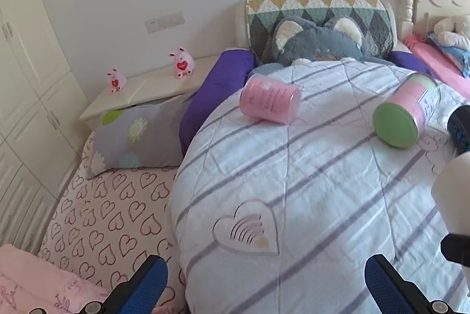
At a constant speed, which of the pink jar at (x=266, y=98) or the grey plush toy would the camera reach sooner if heading straight for it?
Answer:
the pink jar
A curtain is raised over the photo from its bottom edge. Which of the grey plush toy or the pink jar gets covered first?
Answer:
the pink jar
If the pink jar and the grey plush toy were slid sideways until both sat on one line of sight from the camera, which would block the view of the other, the grey plush toy or the pink jar?
Answer:
the pink jar
